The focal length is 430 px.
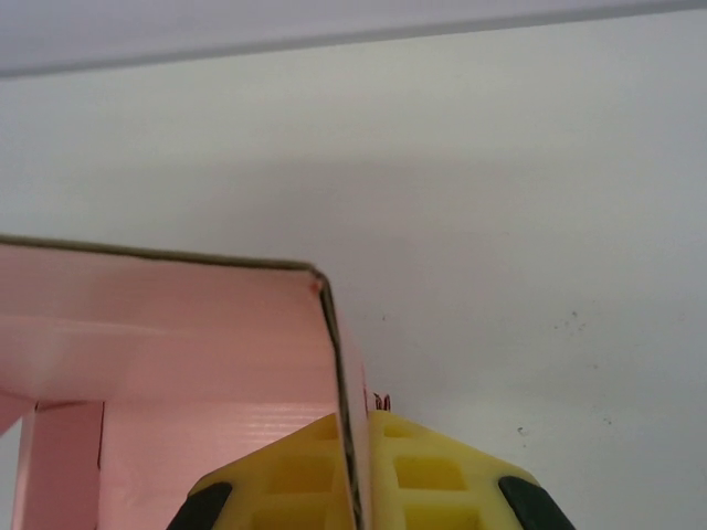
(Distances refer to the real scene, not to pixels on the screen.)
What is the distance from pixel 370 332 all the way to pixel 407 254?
0.187 ft

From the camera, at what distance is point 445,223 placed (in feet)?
0.93

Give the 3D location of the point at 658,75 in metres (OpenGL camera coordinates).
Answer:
(0.226, 0.142, -0.319)

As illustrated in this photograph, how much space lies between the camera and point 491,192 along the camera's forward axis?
0.955ft

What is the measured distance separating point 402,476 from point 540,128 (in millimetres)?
302

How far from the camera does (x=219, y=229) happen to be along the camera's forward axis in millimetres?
309

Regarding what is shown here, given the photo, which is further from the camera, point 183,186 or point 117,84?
point 117,84

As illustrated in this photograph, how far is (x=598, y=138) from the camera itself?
30.0cm

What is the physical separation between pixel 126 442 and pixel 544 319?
8.40 inches

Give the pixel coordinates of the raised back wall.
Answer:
[166,320]

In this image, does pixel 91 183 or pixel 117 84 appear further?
pixel 117 84

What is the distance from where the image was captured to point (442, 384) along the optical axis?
0.775 feet

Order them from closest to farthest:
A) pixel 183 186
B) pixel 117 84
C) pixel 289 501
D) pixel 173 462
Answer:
pixel 289 501 < pixel 173 462 < pixel 183 186 < pixel 117 84

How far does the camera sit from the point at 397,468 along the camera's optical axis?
0.07 m

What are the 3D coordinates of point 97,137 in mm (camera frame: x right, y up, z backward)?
(-229, 113, -378)

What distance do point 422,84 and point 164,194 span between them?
0.22m

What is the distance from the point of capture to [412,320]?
0.841 feet

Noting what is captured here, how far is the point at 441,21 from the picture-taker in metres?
0.39
